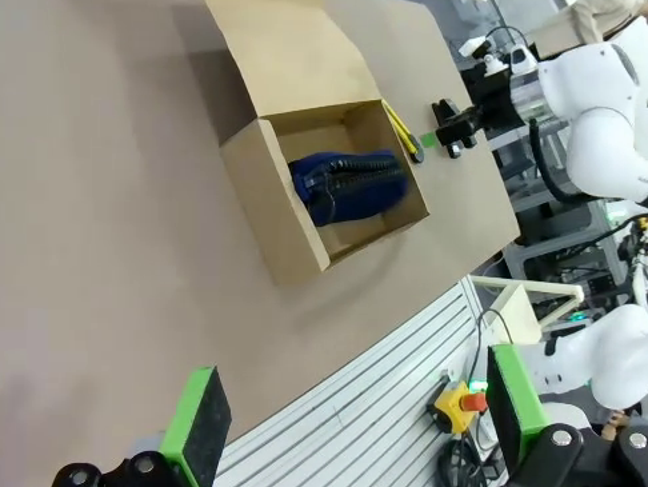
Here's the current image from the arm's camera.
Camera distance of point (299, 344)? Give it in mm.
approximately 573 mm
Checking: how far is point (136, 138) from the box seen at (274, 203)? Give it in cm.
approximately 16.9 cm
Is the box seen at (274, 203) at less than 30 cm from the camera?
no
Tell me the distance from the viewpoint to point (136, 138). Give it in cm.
approximately 49.2 cm
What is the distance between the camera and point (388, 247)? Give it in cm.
approximately 73.0 cm
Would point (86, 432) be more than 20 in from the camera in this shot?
no
